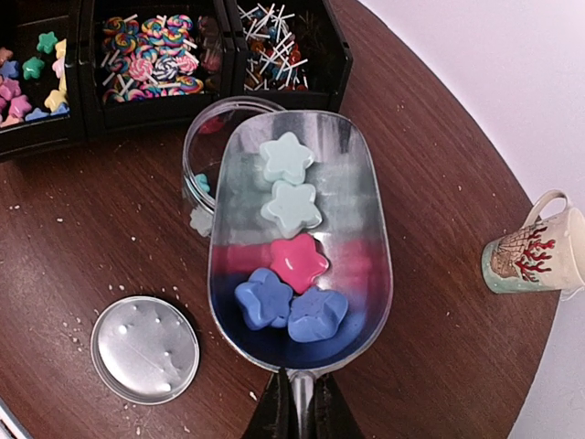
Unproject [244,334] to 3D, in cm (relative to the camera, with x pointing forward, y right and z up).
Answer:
(8.8, -1.6, -3.5)

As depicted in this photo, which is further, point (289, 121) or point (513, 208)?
point (513, 208)

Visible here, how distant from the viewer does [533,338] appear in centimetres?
37.2

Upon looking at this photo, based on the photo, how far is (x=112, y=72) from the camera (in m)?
0.227

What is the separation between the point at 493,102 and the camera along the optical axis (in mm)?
428

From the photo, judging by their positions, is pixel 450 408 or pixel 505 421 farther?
pixel 505 421

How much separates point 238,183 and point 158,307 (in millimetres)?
165

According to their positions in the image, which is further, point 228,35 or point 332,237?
point 228,35

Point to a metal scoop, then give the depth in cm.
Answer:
(361, 229), 10.6 cm

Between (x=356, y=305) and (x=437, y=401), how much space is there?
11.61 inches

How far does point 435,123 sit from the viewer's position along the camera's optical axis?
1.348 feet

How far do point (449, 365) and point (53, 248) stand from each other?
42.2 cm

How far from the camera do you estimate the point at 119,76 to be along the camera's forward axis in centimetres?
22.6

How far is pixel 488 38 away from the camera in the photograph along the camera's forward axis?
36.4 cm

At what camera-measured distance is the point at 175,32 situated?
9.99 inches

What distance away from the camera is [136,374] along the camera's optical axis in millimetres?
202

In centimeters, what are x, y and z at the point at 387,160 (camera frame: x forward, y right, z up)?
(35.2, 10.6, 6.7)

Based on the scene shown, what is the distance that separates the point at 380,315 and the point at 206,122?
0.160 meters
